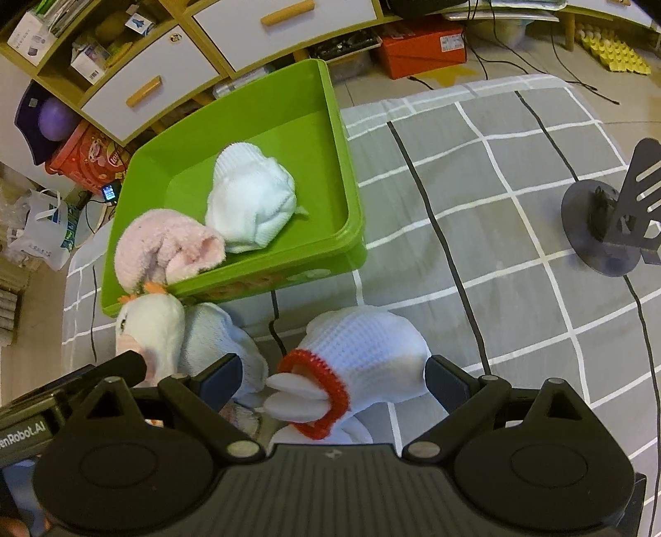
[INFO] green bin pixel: (331, 108)
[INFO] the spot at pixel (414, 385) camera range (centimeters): 12
